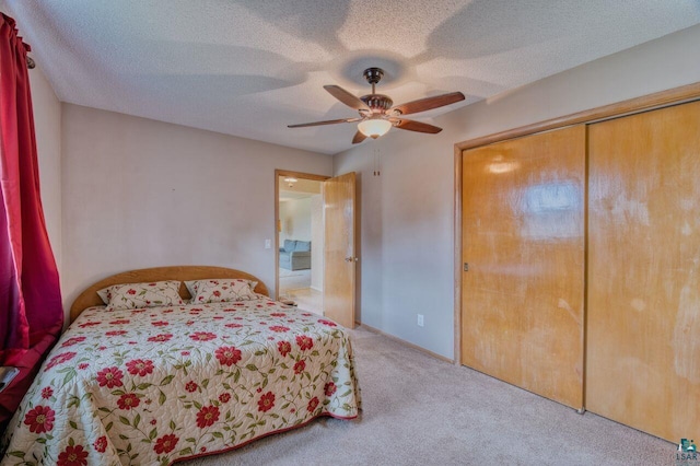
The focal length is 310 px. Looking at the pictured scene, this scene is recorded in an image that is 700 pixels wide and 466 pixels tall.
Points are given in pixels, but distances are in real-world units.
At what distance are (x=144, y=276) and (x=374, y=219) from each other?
2.55 m

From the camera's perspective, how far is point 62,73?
2281 millimetres

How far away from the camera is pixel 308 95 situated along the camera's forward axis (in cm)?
261

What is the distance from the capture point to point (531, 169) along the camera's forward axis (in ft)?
8.06

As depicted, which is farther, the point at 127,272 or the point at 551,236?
the point at 127,272

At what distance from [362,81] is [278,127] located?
53.7 inches

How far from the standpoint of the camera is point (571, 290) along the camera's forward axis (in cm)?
226

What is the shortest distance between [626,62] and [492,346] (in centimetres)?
225

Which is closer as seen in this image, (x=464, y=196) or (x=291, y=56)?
(x=291, y=56)

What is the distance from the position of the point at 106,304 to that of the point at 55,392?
1.67 metres

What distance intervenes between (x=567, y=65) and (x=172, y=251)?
12.6 feet

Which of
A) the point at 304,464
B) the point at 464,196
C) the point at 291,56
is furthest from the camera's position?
the point at 464,196

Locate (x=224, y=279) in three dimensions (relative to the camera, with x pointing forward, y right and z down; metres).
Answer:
(3.44, -1.38, 0.51)

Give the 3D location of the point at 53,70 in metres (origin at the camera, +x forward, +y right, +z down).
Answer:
(2.24, -2.12, -1.16)

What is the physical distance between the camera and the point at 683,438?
1829 millimetres

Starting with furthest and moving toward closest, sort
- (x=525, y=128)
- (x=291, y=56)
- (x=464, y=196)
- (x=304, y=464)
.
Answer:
(x=464, y=196) > (x=525, y=128) > (x=291, y=56) > (x=304, y=464)

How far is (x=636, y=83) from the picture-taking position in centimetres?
196

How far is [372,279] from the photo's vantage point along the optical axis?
12.9 ft

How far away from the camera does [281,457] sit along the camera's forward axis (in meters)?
1.78

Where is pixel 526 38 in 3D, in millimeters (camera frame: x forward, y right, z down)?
(1877, 1060, -1165)

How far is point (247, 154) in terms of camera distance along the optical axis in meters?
3.81

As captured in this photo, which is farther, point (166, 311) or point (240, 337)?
point (166, 311)

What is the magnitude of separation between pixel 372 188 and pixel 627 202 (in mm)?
2470
